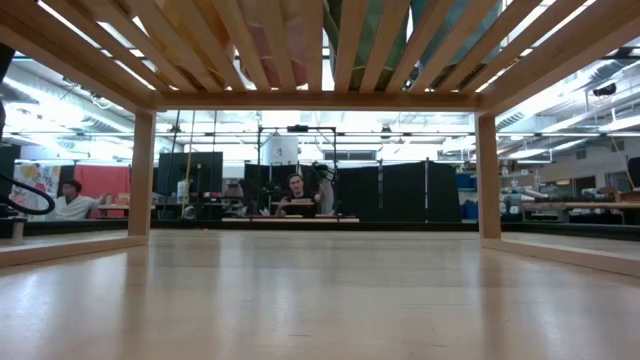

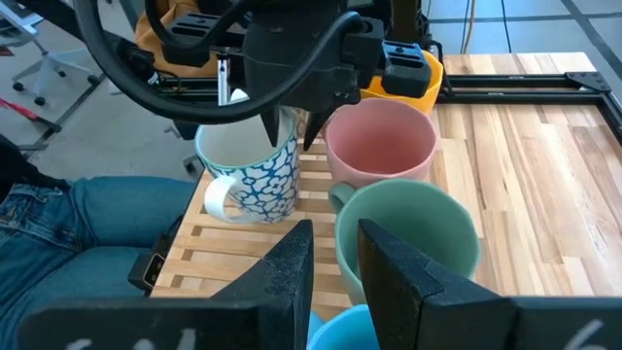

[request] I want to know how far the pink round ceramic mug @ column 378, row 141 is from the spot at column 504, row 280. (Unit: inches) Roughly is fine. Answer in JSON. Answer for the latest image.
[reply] {"result_in": 12}
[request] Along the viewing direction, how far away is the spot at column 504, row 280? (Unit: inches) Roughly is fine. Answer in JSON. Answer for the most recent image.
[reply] {"result_in": 17}
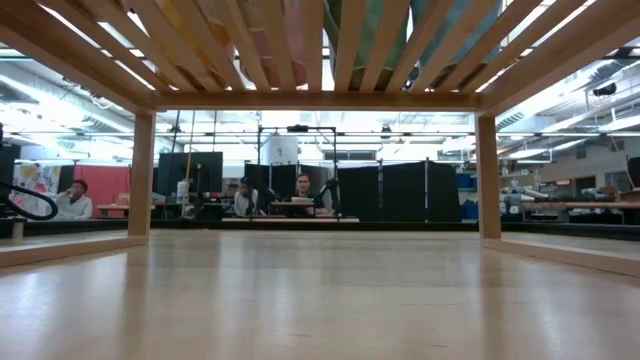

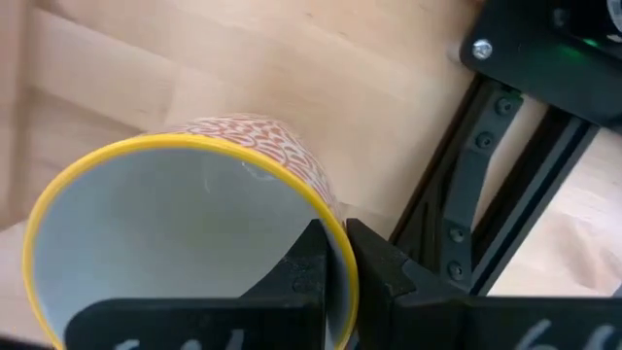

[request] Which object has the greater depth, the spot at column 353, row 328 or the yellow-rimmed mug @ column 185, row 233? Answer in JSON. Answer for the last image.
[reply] {"result": "yellow-rimmed mug @ column 185, row 233"}
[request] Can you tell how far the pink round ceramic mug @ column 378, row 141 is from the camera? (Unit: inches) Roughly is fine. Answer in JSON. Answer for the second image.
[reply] {"result_in": 12}
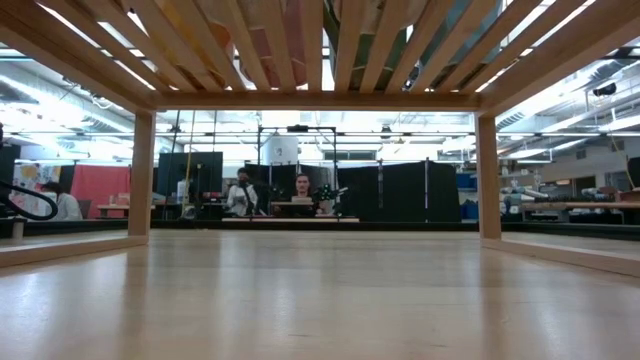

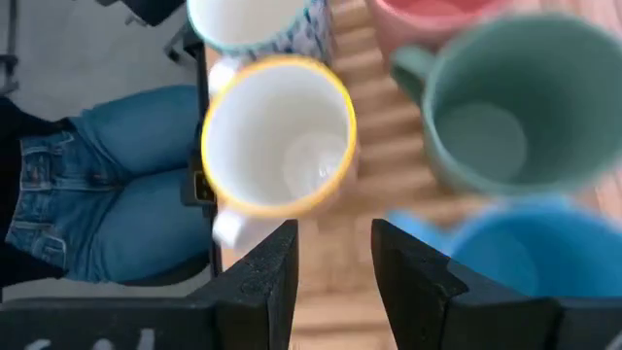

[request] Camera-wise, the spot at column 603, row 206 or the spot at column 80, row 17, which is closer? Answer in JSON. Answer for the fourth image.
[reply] {"result": "spot at column 80, row 17"}
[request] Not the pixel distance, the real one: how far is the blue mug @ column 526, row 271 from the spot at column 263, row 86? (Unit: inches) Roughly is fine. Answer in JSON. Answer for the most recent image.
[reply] {"result_in": 8}
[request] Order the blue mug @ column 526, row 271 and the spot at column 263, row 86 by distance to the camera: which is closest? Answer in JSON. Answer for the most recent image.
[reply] {"result": "spot at column 263, row 86"}
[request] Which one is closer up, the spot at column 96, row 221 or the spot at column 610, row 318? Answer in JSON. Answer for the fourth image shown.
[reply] {"result": "spot at column 610, row 318"}
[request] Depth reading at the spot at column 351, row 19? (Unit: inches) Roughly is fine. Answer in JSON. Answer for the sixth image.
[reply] {"result_in": 11}
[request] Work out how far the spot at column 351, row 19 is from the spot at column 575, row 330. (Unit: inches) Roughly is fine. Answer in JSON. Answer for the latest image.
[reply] {"result_in": 11}
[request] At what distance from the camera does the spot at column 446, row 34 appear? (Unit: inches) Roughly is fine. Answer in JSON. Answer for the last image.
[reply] {"result_in": 6}
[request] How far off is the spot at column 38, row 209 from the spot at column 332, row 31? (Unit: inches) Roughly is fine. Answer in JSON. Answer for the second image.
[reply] {"result_in": 27}
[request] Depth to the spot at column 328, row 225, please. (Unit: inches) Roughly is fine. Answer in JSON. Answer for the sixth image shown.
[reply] {"result_in": 10}
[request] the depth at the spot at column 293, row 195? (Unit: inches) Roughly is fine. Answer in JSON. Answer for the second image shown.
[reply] {"result_in": 12}
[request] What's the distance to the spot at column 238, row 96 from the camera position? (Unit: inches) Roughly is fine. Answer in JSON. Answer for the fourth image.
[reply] {"result_in": 8}
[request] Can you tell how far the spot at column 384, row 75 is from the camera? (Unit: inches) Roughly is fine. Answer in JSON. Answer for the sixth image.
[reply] {"result_in": 10}
